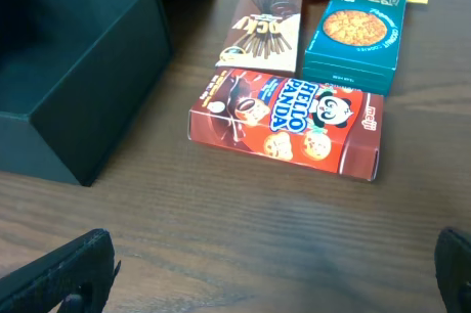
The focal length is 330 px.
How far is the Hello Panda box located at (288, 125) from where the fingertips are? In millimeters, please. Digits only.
155

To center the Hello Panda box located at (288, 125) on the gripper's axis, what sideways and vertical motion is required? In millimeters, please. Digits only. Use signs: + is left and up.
[-13, -25]

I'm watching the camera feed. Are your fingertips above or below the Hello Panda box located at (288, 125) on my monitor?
below

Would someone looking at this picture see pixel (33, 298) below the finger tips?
yes

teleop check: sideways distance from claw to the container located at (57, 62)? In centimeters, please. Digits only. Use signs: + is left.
23.6

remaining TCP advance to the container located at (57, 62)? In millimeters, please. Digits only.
290

